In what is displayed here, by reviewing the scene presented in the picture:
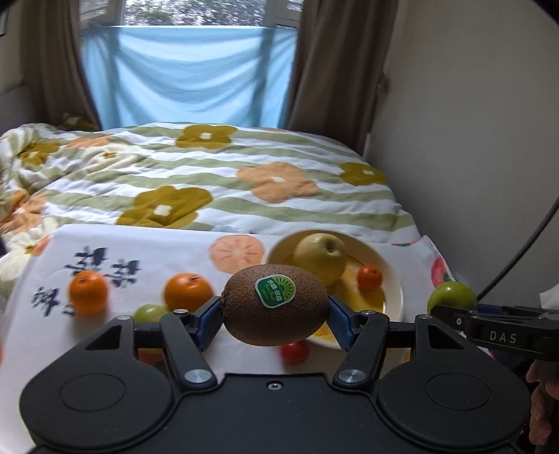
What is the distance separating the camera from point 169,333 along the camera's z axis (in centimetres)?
8.4

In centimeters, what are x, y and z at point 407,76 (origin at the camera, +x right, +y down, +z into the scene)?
(65.2, -81.5, 96.3)

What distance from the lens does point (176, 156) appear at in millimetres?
967

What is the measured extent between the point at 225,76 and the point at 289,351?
153.3 cm

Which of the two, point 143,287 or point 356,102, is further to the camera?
point 356,102

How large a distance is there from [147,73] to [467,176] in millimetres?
1705

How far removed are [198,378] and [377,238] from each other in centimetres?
76.4

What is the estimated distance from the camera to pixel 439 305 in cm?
19.4

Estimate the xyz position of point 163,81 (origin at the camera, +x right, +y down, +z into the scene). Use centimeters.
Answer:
(-66.6, -95.8, 123.2)

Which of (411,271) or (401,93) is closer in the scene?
(411,271)

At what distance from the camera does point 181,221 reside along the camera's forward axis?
0.690 m

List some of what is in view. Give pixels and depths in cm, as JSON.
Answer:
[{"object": "cloth", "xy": [182, 244], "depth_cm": 38.0}]

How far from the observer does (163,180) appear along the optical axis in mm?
833

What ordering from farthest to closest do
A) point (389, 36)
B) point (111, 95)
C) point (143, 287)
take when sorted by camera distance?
point (111, 95) > point (389, 36) > point (143, 287)

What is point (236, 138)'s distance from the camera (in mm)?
1114

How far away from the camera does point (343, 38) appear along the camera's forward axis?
3.342ft

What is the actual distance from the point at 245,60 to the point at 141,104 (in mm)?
682

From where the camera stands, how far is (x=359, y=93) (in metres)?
1.266
